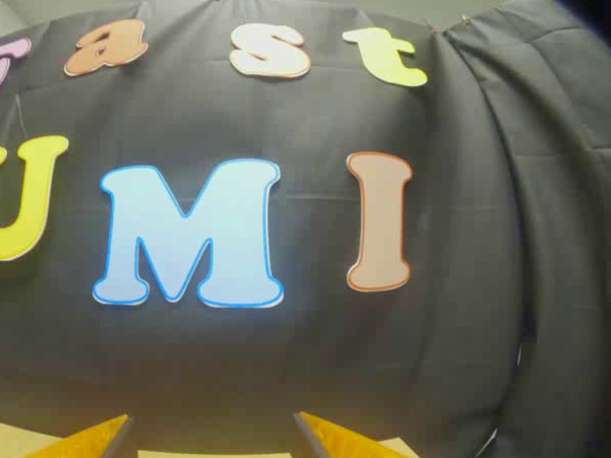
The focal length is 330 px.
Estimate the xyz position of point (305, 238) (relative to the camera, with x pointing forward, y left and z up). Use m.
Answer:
(0.614, 0.000, -0.019)

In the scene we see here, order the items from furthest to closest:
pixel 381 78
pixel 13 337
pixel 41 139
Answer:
pixel 381 78 → pixel 41 139 → pixel 13 337

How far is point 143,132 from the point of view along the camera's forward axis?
23.32 inches

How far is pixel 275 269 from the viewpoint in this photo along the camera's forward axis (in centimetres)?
58.8

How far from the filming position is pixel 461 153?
28.57 inches

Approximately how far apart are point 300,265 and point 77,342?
461 mm

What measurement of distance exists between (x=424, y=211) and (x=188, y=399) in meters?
0.655

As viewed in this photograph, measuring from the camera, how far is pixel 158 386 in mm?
489

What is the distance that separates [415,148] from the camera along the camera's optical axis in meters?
0.728

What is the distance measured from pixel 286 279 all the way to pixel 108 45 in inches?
32.30

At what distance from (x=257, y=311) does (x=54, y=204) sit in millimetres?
477

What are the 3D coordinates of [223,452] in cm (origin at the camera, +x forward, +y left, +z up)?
(49.5, 13.5, -50.6)

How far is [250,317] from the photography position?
56.0cm

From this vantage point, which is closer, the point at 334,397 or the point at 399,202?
the point at 334,397

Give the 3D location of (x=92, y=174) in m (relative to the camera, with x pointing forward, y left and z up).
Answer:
(0.546, 0.413, 0.143)

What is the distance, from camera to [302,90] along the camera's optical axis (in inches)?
27.44

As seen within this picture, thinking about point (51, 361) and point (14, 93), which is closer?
point (51, 361)

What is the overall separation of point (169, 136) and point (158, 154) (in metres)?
0.052

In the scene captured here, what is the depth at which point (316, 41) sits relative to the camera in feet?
2.492

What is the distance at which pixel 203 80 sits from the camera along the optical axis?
652 millimetres

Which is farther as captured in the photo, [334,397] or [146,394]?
[334,397]

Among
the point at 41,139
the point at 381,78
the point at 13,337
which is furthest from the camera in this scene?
the point at 381,78

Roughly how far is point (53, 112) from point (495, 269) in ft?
3.529
